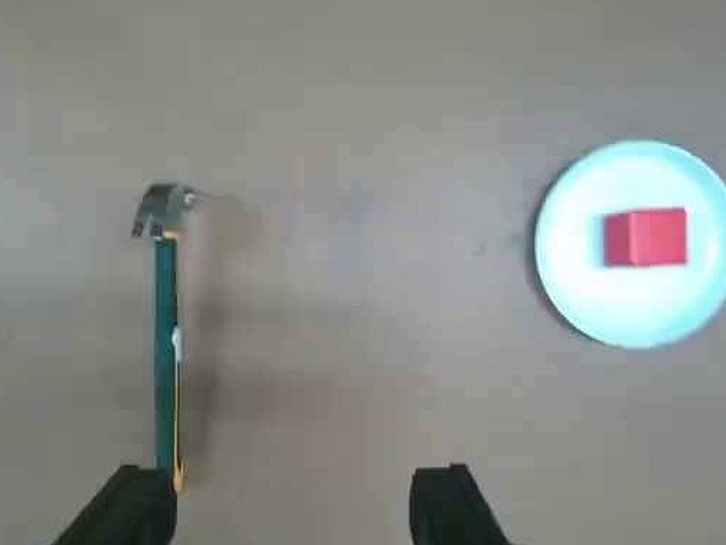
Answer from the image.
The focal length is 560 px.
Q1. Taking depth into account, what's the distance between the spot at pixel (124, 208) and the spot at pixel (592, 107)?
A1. 448 mm

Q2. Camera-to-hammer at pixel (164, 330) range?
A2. 471 mm

